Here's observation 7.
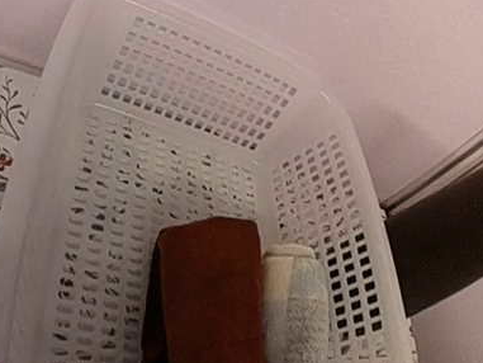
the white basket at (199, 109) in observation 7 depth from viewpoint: 39.3 cm
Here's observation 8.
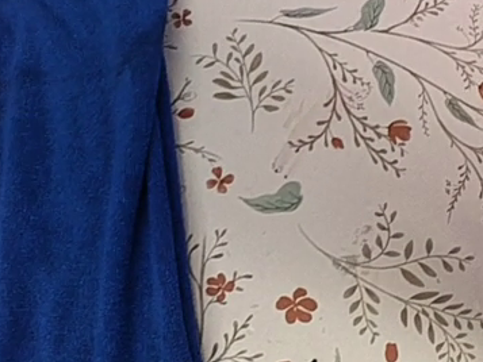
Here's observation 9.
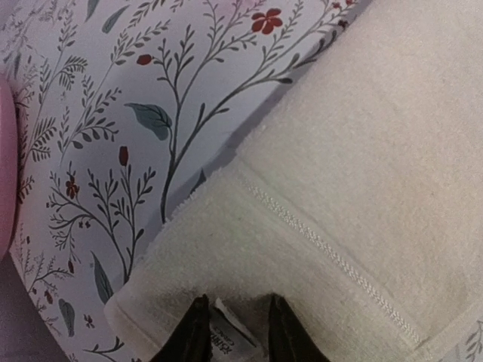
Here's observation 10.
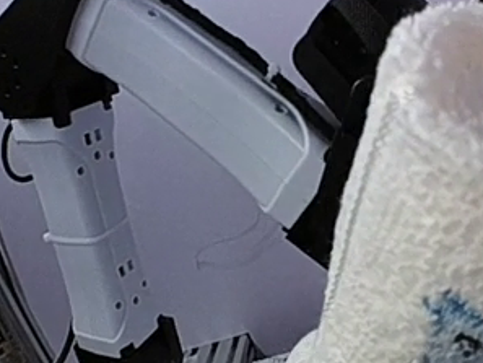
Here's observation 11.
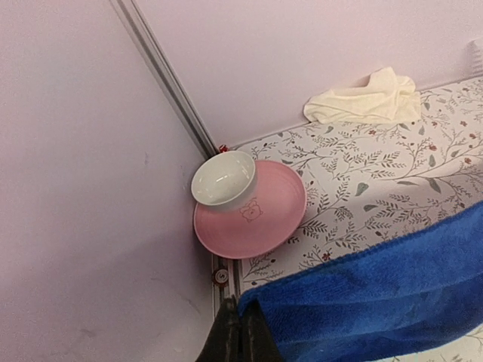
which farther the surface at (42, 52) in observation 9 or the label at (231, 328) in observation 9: The surface at (42, 52) in observation 9
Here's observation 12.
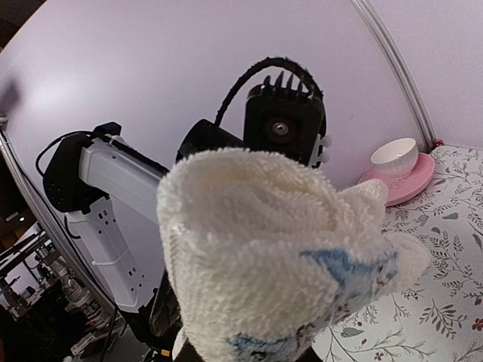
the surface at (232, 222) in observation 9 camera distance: 9.3 cm
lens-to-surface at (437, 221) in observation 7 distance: 31.5 cm
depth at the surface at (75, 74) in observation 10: 36.6 cm
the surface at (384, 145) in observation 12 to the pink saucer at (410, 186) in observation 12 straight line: 14.8 cm
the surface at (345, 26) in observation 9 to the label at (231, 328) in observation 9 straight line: 13.3 cm
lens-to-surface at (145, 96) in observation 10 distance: 32.3 cm
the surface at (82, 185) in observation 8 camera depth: 21.2 cm
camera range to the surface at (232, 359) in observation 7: 23.9 cm
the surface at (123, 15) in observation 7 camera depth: 31.6 cm
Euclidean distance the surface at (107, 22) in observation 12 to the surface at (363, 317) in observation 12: 78.6 cm
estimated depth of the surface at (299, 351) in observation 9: 5.8 cm
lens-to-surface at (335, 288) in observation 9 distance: 8.1 cm
